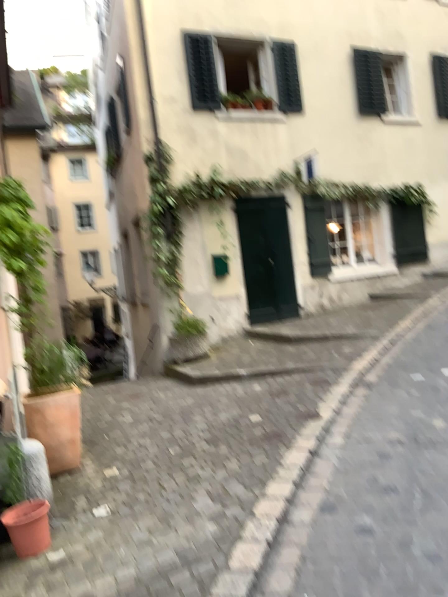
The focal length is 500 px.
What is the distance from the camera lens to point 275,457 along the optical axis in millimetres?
3477

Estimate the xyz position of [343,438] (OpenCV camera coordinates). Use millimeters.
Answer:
(862, 1035, 3656)

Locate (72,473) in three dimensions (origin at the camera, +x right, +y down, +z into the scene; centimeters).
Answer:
(-119, 137, 389)

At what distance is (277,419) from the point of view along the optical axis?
4199 mm

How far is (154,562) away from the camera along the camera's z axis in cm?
247

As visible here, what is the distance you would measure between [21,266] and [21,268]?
34 mm

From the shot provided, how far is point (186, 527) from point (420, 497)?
1284 millimetres

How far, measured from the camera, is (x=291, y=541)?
98.6 inches

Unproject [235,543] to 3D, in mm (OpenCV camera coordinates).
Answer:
(54, 1228, 2492)

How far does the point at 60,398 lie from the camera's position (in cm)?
392

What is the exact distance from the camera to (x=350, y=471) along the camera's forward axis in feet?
10.3

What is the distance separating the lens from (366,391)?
4.57 metres

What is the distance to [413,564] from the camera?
85.8 inches

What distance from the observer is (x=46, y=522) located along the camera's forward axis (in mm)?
2867

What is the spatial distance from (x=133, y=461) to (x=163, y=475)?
485mm
